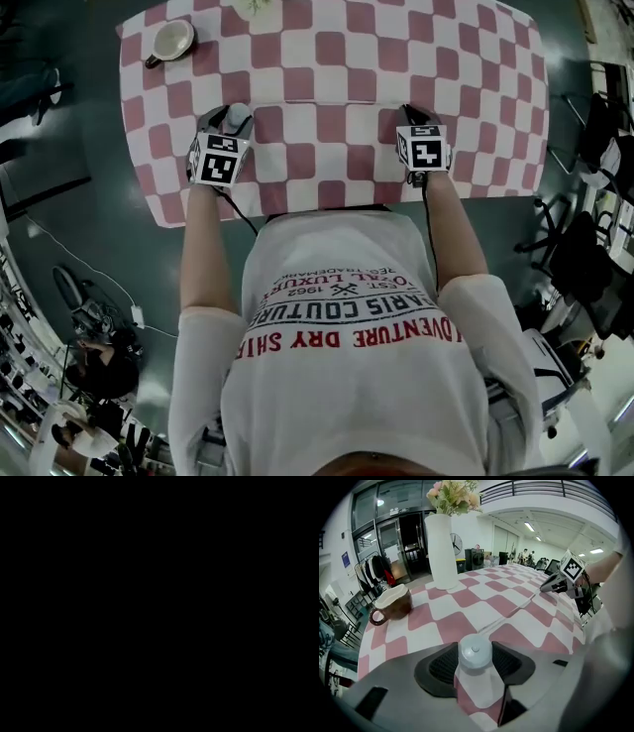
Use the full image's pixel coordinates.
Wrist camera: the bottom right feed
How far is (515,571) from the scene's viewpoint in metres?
0.437

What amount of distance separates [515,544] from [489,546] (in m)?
2.833

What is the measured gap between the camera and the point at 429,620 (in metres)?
0.153

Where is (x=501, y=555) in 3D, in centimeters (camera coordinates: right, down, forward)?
(148.5, -280.8, 348.4)

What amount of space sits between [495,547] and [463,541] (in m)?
2.180

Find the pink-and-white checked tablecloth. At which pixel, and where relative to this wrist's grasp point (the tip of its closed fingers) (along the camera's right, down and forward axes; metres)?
[466,598], offset (-0.031, -0.077, 0.104)

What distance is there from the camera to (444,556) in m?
0.187

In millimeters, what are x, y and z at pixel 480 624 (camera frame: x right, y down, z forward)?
(13, 37, 149)

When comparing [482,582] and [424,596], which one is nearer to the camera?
[424,596]

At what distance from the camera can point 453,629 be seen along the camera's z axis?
139 millimetres

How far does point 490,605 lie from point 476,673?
150mm

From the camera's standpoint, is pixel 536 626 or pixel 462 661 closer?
pixel 462 661

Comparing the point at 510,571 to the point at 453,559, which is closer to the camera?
the point at 453,559

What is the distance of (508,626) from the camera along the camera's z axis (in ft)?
0.469

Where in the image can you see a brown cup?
(391, 605)

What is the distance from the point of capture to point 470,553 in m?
2.329

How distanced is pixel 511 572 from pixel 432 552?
1.428 feet

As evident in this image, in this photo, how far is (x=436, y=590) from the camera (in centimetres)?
25.3

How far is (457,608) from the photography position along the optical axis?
184 mm
